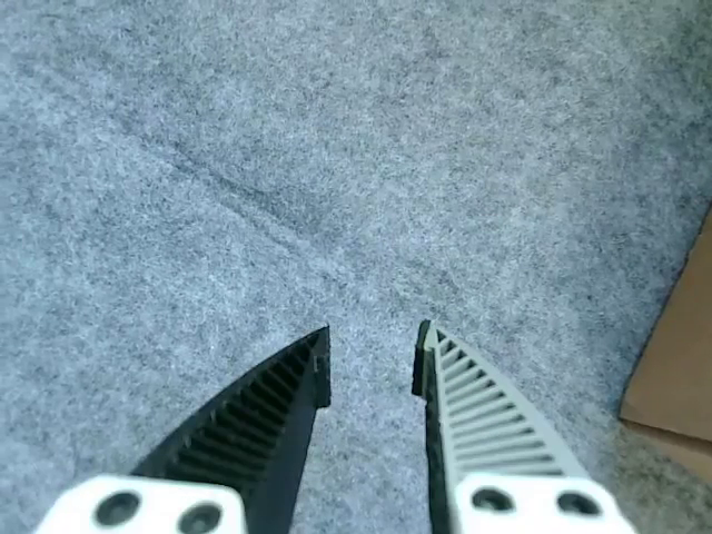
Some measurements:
Q1. For the spot at pixel (x=317, y=29) and the spot at pixel (x=73, y=445), whose distance to the camera is larger?
A1. The spot at pixel (x=317, y=29) is further.

Q2. Checking: how far is the spot at pixel (x=379, y=226) from the spot at pixel (x=33, y=230)?
A2. They're about 105 mm apart.

Q3. Need depth of the spot at pixel (x=655, y=460) from the camera.
A3. The camera is 166 mm from the spot at pixel (x=655, y=460).

Q4. What distance separates the spot at pixel (x=317, y=29) from the spot at pixel (x=634, y=411)?
A4. 161 mm or so.

